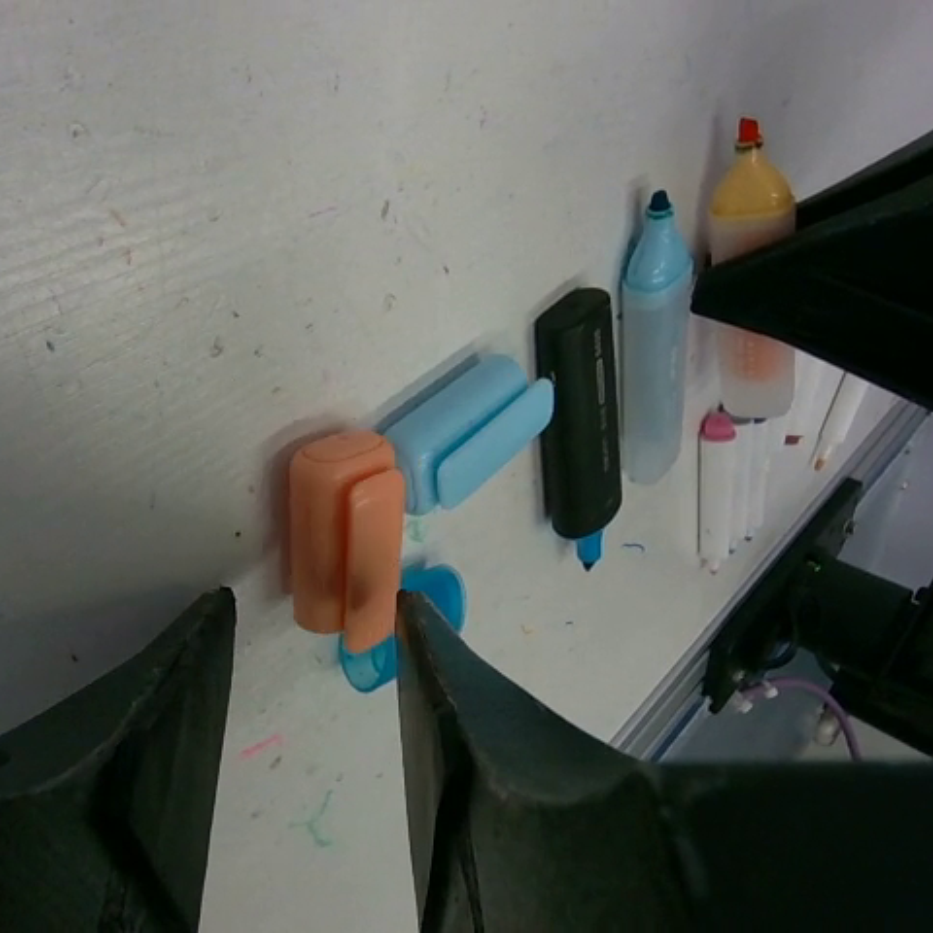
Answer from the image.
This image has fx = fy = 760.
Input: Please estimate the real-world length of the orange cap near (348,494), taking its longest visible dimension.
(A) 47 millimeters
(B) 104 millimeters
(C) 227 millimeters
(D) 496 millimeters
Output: A
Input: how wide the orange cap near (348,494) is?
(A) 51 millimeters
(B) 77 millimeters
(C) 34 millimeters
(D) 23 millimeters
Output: D
